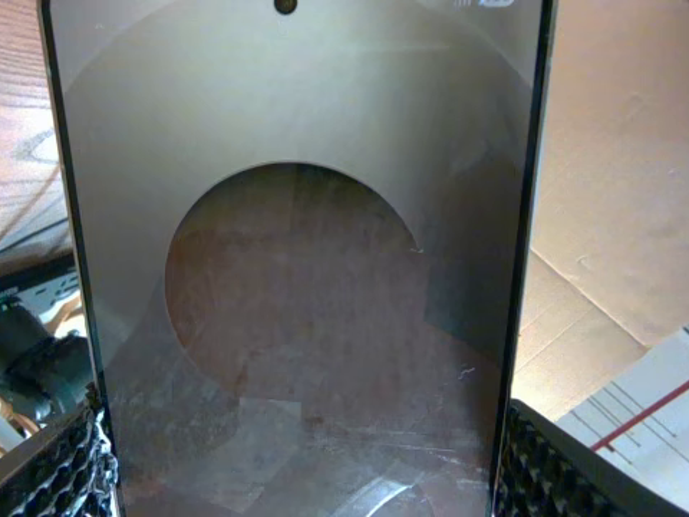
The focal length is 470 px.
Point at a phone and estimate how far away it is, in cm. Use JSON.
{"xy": [297, 135], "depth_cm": 7.8}
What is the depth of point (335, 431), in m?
0.094
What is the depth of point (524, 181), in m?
0.079
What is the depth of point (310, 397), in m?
0.092
